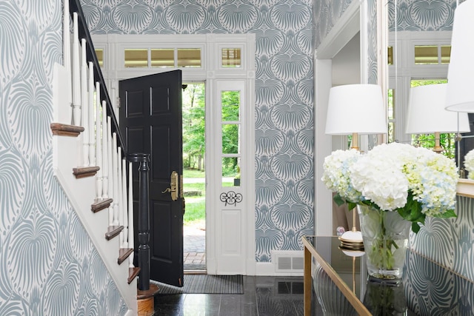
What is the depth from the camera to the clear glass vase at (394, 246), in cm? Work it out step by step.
Edges: (384, 211), (384, 279)
Actual span across the line of sight ≈ 22.6 cm
Apparent span = 279 - 211 = 68 px
Focal length ≈ 430 px
Distance from the camera = focal length × actual span / apparent span = 430 × 22.6 / 68 = 142.9 cm
